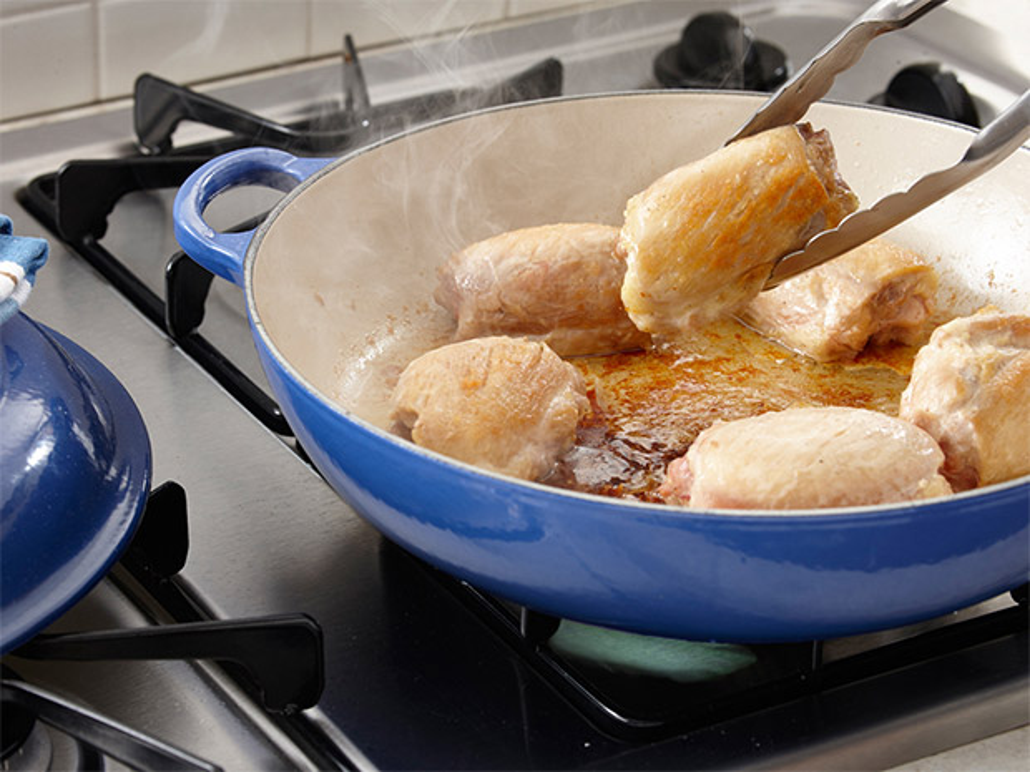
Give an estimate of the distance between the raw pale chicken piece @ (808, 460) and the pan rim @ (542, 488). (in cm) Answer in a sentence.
I get 10.3 cm.
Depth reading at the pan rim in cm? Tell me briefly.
Depth: 62.8 cm.
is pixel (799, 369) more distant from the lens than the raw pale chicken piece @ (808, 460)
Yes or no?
Yes
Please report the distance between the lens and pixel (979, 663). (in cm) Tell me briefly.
Roughly 70.5 cm from the viewpoint.
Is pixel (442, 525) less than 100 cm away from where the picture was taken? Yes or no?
Yes
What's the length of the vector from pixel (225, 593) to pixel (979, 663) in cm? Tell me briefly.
About 26.5 cm.
